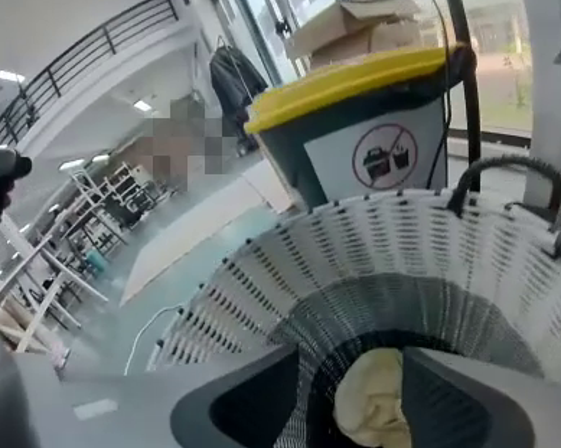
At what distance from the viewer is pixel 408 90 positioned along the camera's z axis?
0.26 metres

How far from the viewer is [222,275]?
0.28 m

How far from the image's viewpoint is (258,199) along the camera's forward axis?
1636mm

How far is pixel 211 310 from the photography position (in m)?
0.27

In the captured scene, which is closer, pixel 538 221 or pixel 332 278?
pixel 538 221

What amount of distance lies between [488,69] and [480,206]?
1082mm

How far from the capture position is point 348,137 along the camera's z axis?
1.053 feet

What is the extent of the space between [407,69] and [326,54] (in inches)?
30.94

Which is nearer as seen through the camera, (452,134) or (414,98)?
(414,98)

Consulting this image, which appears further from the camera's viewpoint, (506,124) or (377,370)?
(506,124)

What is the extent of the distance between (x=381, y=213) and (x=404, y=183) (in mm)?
153

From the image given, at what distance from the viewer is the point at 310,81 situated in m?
0.29

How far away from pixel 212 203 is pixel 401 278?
2.14m

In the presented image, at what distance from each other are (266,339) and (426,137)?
42.6cm

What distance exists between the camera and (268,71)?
239.0 centimetres

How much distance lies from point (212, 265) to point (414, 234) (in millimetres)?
1124

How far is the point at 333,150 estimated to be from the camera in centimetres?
33.4

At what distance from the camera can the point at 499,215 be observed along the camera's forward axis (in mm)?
136

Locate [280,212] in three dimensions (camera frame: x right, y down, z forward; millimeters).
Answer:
(-1, -66, 1272)

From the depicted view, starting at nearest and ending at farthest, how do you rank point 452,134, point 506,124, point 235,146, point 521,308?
1. point 521,308
2. point 506,124
3. point 452,134
4. point 235,146

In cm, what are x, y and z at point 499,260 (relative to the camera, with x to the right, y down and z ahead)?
(22.4, 3.5, 15.0)

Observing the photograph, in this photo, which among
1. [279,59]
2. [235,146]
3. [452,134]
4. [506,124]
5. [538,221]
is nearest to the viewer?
[538,221]

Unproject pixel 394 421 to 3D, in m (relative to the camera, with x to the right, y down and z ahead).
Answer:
(0.163, 0.325, 0.239)
